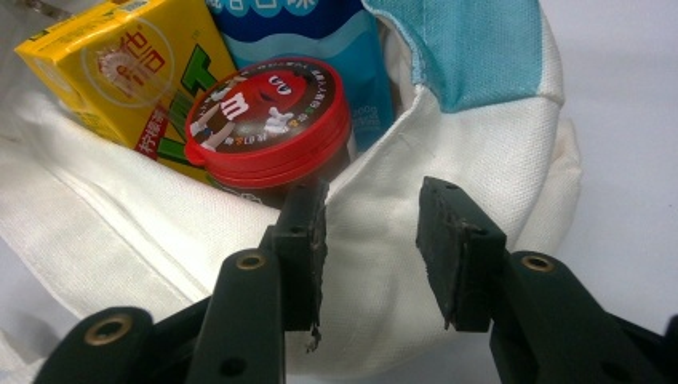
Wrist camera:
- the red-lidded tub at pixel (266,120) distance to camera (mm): 125
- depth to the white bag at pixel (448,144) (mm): 115
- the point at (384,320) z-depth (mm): 108
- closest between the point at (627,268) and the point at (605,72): point at (627,268)
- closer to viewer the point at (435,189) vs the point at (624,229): point at (435,189)
